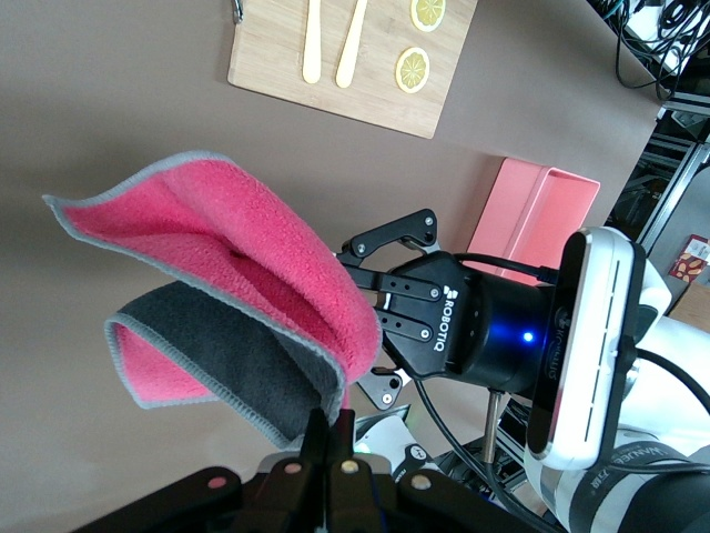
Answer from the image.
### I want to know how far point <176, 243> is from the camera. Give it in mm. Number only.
159

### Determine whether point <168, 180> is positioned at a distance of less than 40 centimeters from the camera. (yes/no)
Yes

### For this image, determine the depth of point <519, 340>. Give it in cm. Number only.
25.8

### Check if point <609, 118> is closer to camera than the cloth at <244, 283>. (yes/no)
No

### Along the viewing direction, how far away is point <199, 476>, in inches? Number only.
4.4

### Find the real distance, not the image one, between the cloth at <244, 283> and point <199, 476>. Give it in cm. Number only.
6.4

